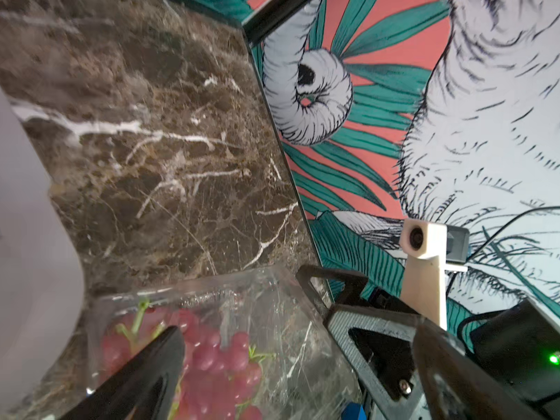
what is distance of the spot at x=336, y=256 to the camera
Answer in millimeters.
About 530 millimeters.
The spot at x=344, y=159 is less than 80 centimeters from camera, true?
Yep.
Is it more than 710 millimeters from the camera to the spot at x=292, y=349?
Nope.
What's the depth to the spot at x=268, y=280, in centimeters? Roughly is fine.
About 35 centimeters.
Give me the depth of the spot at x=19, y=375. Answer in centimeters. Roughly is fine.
About 9 centimeters.
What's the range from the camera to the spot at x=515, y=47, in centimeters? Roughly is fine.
About 28 centimeters.
